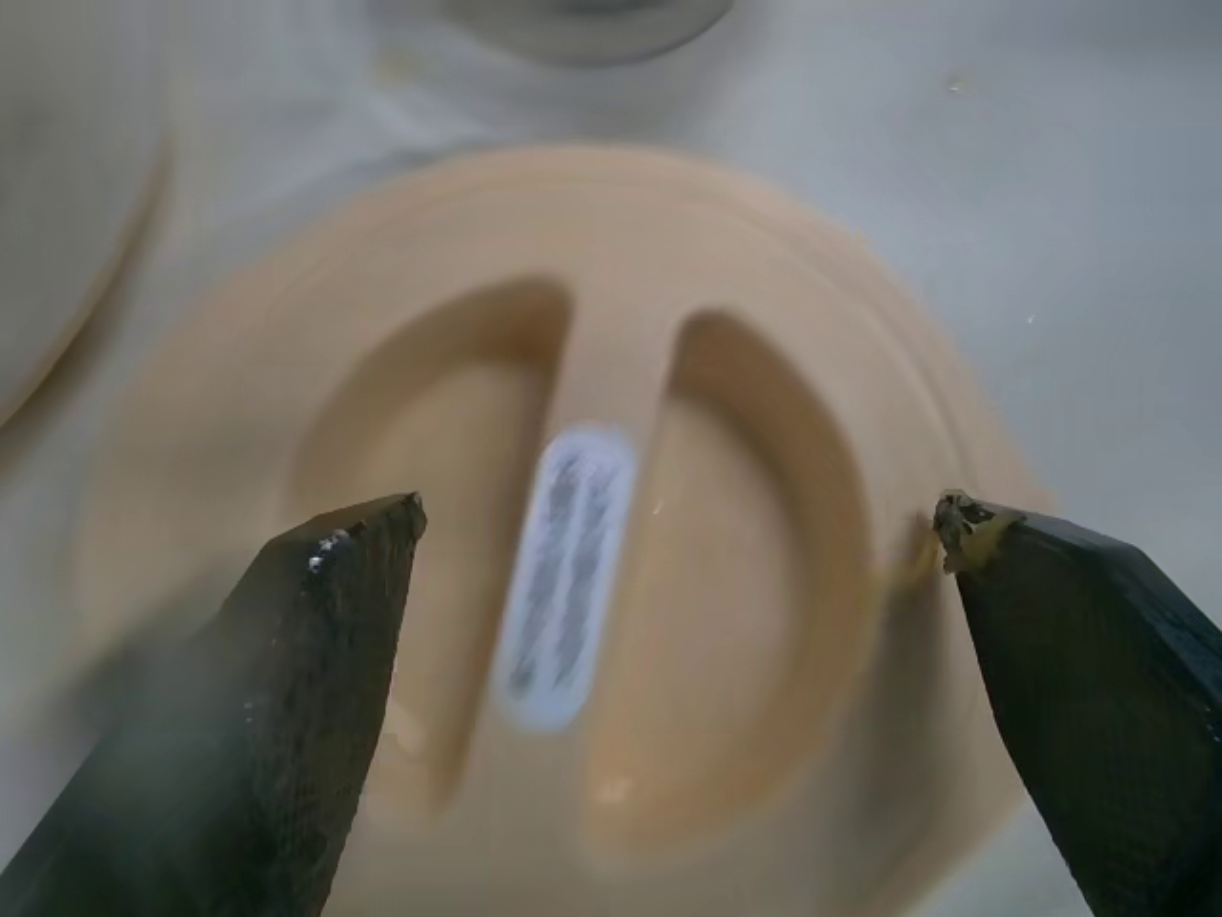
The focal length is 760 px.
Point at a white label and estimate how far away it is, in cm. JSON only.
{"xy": [566, 564], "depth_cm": 9.2}
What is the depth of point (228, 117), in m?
0.139
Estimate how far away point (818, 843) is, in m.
0.089
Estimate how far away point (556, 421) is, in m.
0.097
